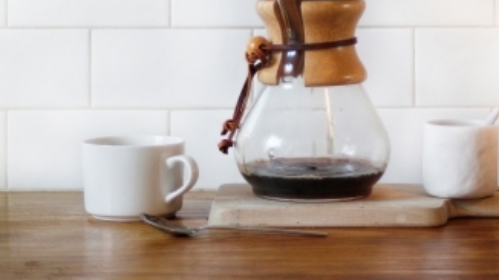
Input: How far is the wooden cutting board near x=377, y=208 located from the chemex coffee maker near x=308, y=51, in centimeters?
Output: 14.3 centimeters
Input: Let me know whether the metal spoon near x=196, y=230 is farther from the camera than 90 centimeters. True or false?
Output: True
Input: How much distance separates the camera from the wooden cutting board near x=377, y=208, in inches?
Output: 47.6 inches
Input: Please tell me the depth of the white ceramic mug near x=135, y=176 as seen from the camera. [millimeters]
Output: 1225 millimeters
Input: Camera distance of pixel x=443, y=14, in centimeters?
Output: 137.4 centimeters
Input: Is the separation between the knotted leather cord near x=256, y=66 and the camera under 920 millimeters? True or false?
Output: False
